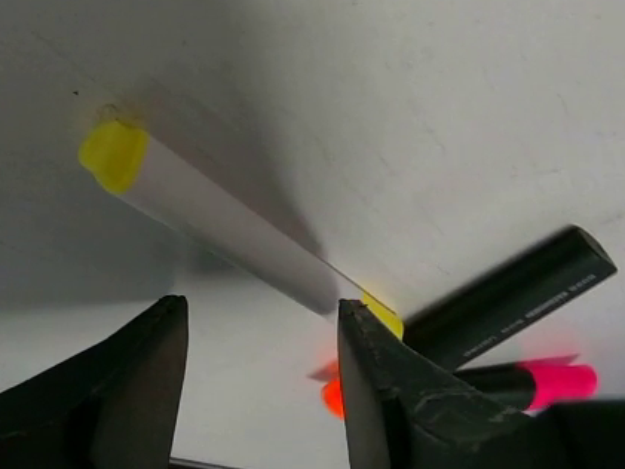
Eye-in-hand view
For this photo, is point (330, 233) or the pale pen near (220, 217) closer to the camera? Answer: the pale pen near (220, 217)
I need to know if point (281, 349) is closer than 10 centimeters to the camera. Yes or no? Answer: no
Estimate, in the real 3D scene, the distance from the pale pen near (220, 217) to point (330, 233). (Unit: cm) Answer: 3.4 centimeters
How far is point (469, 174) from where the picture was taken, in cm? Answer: 14.0 centimeters
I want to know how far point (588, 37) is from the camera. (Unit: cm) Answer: 11.5 centimeters
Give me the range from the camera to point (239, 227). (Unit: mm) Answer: 127 millimeters
